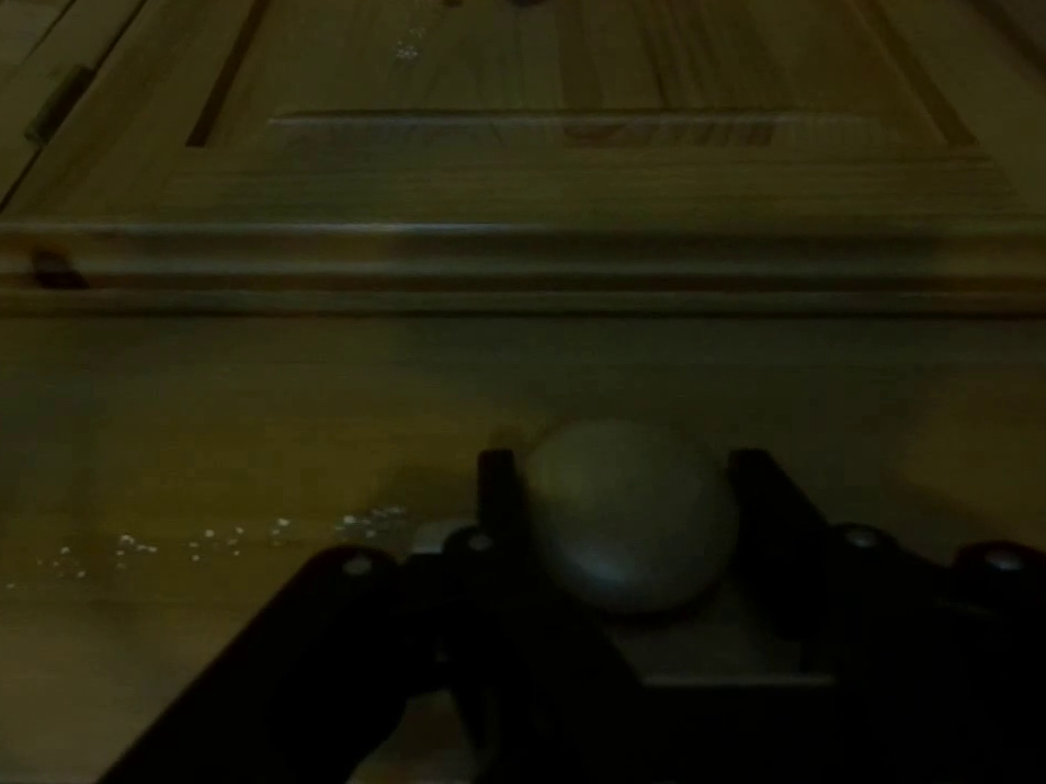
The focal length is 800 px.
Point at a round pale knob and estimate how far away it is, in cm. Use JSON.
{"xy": [629, 517], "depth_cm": 16.3}
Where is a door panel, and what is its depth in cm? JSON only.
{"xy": [565, 177], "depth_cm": 27.5}
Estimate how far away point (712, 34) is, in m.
0.34
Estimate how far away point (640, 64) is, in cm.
32.8
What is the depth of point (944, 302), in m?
0.23
